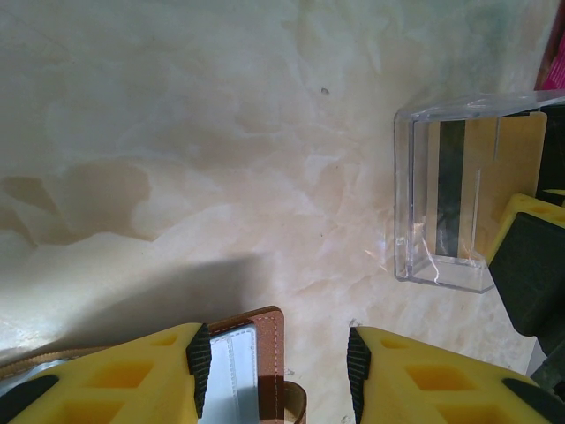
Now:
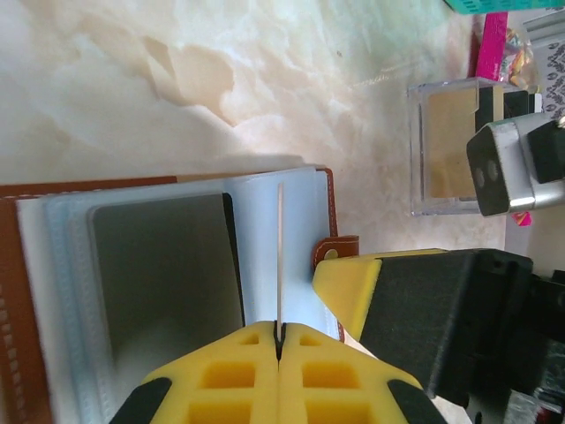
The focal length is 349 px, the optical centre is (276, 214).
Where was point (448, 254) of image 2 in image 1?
moved
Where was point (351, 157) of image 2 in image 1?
[338, 215]
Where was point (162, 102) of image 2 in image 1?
[44, 248]
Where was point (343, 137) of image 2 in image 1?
[326, 196]
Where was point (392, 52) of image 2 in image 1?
[418, 57]
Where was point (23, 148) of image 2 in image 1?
out of view
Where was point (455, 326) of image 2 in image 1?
out of view
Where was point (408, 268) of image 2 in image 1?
moved
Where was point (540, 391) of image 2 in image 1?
out of view
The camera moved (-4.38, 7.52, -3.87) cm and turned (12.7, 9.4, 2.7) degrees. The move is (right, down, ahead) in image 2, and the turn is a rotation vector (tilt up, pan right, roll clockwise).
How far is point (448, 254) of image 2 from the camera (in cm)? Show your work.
In image 1: it moved, so can't triangulate
Depth ≈ 13.5 cm
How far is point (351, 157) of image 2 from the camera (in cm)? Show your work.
In image 1: (338, 215)
Lens distortion: small
Corrected for the turn = (338, 215) rotated by (-12.7, -9.4, -2.7) degrees = (283, 292)
Parallax in y = 292 - 157 = 135 px
Pixels from centre = 292 - 214 = 78 px
Depth = (focal length × move down - pixels from centre × move ahead) / parallax = (349 × 7.52 - 78 × (-3.87)) / 135 = (2624.48 - (-301.86)) / 135 = 2926.34 / 135 = 21.7 cm
